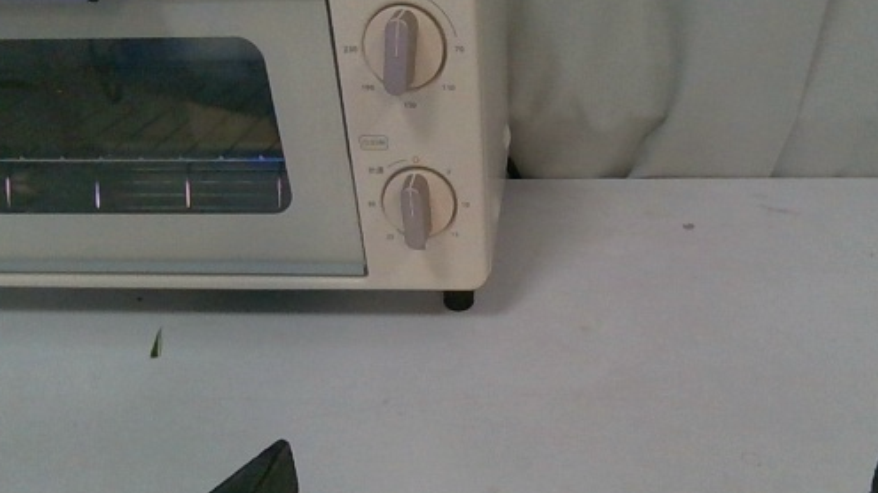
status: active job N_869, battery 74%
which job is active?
N_869
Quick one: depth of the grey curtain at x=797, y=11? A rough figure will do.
496 mm
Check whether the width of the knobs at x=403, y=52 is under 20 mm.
nope
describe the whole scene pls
A cream toaster oven with a dark glass window and dials on its right side sits on a white surface. Pale fabric hangs behind it, and a small green scrap lies on the surface in front. Dark gripper tips poke in at the bottom edge and lower right.
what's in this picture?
A cream countertop oven on a white surface, with a pale curtain-like cloth behind it.
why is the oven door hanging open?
It isn't, the door is shut.
